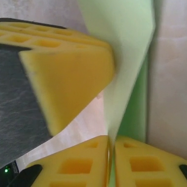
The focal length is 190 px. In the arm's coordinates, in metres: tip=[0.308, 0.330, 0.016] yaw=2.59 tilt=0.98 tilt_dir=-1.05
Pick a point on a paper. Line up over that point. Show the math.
Paper: at (118, 15)
Where the gripper would land: (112, 144)
Gap right in the picture ≈ 0.001 m
Gap up in the picture ≈ 0.062 m
Picture right, in the arm's axes = (cos(yaw), sin(yaw)) = (cos(2.59), sin(2.59)) = (-0.852, 0.524)
Picture up, in the arm's axes = (-sin(yaw), cos(yaw)) = (-0.524, -0.852)
Move = gap right · picture right + gap up · picture up = 0.001 · (-0.852, 0.524) + 0.062 · (-0.524, -0.852) = (-0.033, -0.052) m
New position = tip + move = (0.308, 0.330) + (-0.033, -0.052) = (0.275, 0.278) m
Distance to move = √((-0.033)² + (-0.052)²) = 0.062 m
Lined up already (within 0.02 m)? 0.062 ≥ 0.02, so no
